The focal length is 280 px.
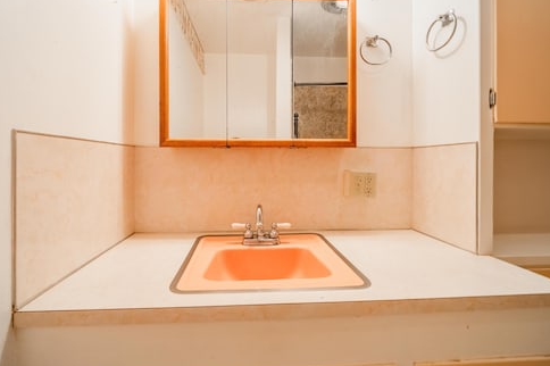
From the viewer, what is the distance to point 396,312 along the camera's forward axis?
0.64 metres

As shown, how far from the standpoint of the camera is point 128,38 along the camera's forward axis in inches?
40.7

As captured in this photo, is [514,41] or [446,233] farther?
[446,233]

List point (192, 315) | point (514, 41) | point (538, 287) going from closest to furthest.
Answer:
1. point (192, 315)
2. point (538, 287)
3. point (514, 41)

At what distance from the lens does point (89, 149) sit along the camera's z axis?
0.78 m

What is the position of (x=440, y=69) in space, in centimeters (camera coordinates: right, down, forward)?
(63, -44, 106)

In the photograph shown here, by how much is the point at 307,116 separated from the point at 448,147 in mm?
528

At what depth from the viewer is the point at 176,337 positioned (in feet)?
1.98

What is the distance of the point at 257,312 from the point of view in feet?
2.01

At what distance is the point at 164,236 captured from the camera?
1112 millimetres

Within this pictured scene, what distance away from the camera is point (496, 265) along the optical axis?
0.86 m

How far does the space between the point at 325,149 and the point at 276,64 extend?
0.41 metres

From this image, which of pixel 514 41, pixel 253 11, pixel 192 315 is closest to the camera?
pixel 192 315

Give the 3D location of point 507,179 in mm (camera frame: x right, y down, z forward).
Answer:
(995, -24, 1243)

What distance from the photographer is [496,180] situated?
1236 mm

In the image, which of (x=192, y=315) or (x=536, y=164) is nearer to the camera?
(x=192, y=315)

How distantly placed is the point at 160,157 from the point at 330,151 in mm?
719

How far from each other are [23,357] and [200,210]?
2.21ft

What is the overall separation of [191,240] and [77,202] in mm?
434

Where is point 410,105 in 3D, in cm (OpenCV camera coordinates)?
(60, -35, 125)

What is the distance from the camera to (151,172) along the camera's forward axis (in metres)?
1.13

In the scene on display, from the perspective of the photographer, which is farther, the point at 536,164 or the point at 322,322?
the point at 536,164

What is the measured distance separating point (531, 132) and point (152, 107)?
1.50 metres
